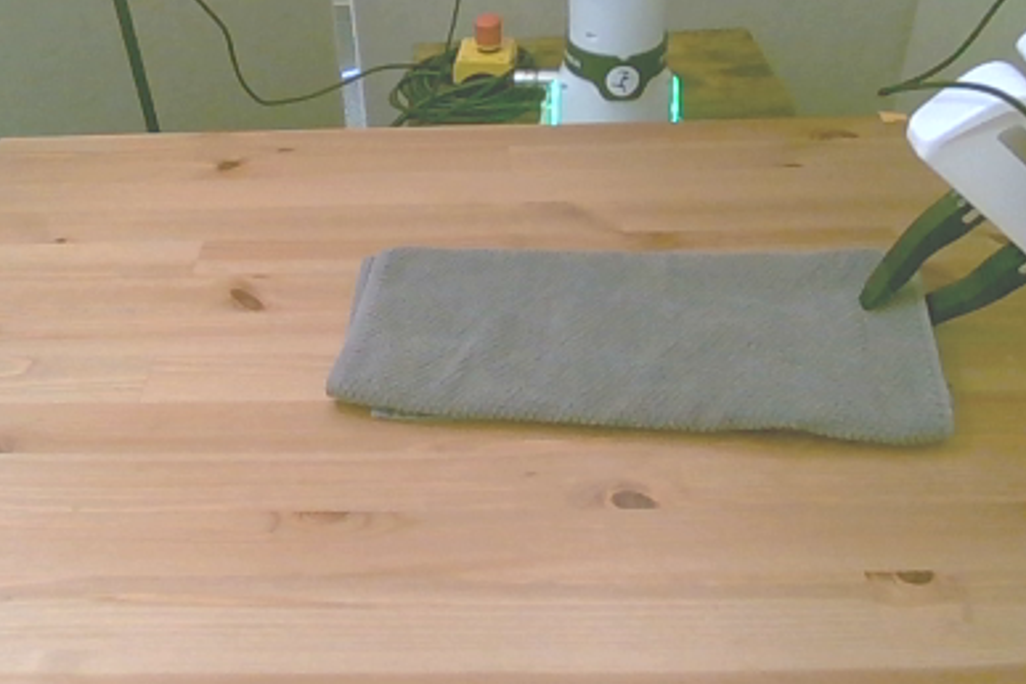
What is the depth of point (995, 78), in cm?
61.9
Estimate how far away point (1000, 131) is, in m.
0.623
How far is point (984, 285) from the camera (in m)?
0.688
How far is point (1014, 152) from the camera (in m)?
0.629
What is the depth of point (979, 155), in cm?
63.1
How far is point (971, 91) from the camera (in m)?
0.625
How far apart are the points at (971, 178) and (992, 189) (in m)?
0.016
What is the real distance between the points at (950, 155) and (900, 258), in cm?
8.6
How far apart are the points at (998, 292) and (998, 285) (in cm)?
0.7
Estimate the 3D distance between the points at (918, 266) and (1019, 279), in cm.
6.7
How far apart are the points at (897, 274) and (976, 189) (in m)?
0.078
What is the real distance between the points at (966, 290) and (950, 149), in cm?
12.1
